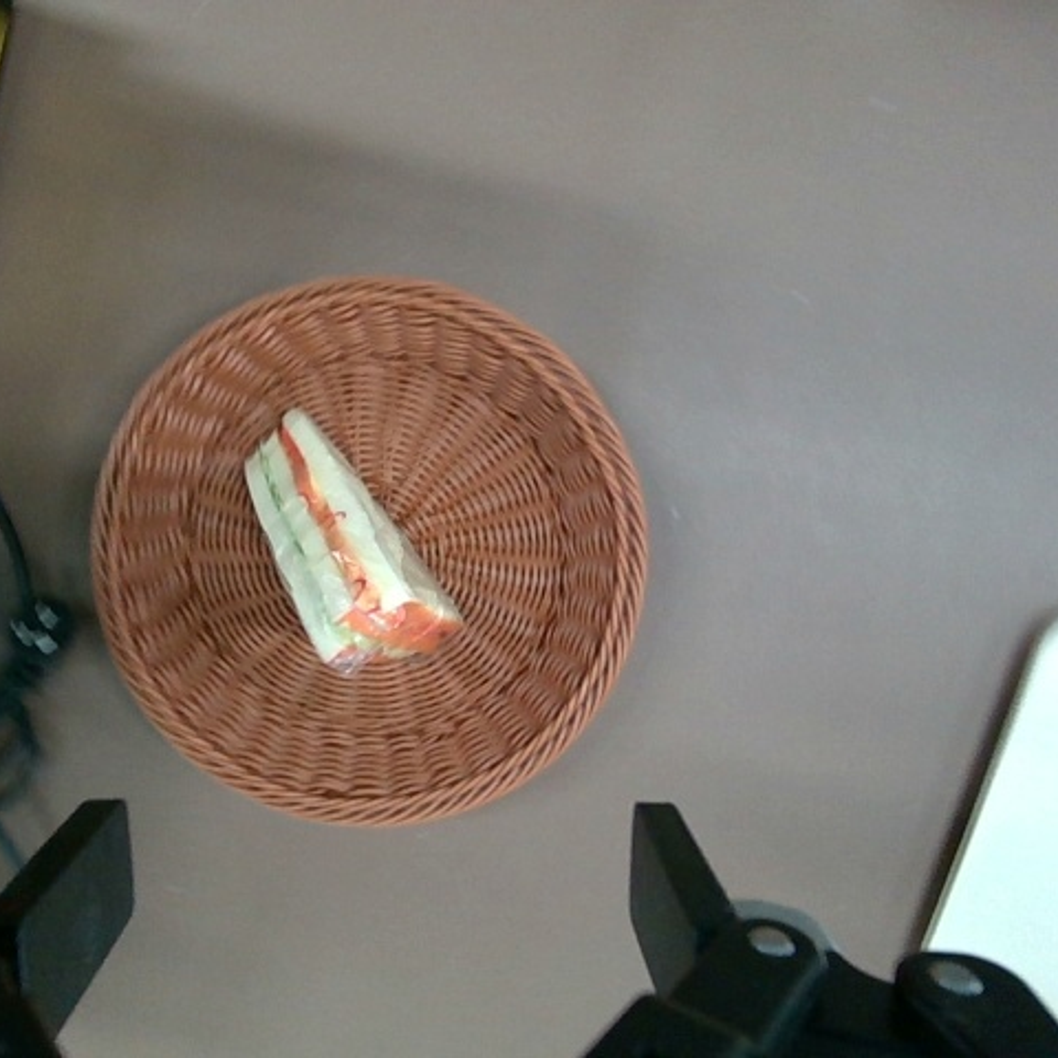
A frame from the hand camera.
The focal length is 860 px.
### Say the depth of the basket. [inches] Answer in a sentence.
The camera is 18.5 in from the basket.

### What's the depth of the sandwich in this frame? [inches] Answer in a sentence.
I'd say 15.5 in.

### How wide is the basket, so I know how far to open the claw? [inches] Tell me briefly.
The basket: about 11.5 in.

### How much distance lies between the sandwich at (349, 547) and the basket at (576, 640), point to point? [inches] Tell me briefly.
Just about 5.8 in.

